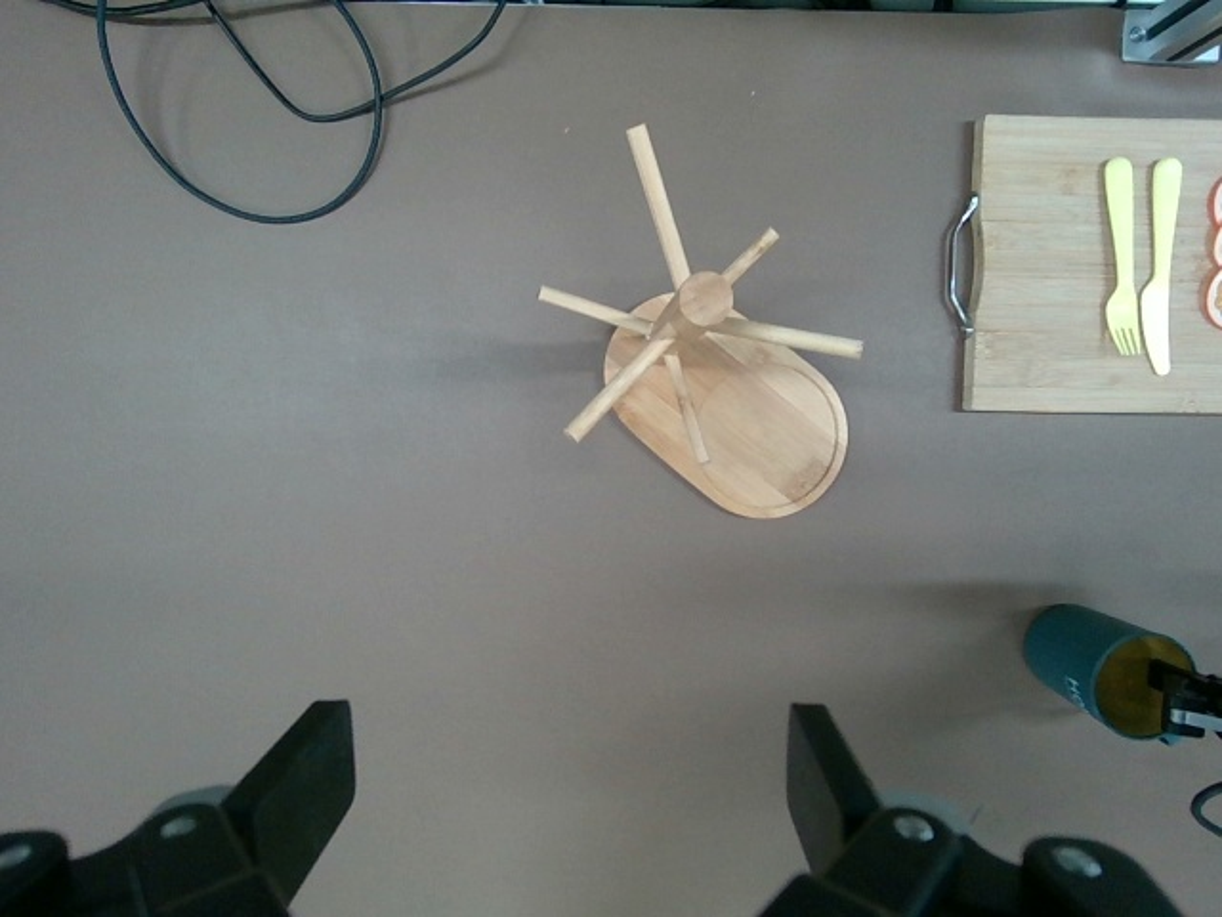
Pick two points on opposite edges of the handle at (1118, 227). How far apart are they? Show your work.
Physical size ≈ 10.0 cm
Endpoints: (1118, 157), (1118, 283)
Apparent size = 283 − 157 = 126 px
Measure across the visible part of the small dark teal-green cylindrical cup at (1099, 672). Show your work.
Physical size ≈ 7.2 cm
Endpoints: (1083, 707), (1124, 623)
Apparent size = √((1124 − 1083)² + (707 − 623)²) = 93 px
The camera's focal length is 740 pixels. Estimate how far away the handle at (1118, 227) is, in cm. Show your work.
Depth = focal length × physical size / apparent size = 740 × 10.0 / 126 = 58.7 cm
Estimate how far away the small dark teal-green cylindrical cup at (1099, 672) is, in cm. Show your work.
Depth = focal length × physical size / apparent size = 740 × 7.2 / 93 = 57.3 cm
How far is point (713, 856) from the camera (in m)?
0.648
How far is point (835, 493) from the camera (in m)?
0.627
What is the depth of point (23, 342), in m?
0.596
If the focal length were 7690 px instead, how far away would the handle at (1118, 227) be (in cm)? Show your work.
Depth = focal length × physical size / apparent size = 7690 × 10.0 / 126 = 610.3 cm
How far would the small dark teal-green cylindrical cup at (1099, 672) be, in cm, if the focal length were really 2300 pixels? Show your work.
Depth = focal length × physical size / apparent size = 2300 × 7.2 / 93 = 178.1 cm
